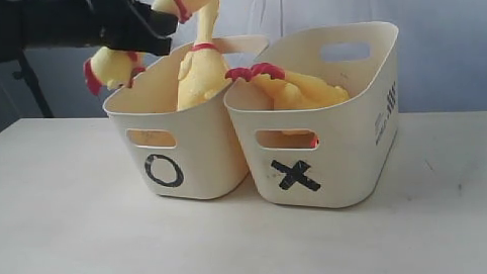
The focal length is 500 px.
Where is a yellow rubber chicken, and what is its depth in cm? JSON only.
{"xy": [113, 69], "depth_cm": 57.7}
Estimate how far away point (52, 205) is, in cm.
78.8
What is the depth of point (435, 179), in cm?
60.9
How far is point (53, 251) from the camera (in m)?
0.684
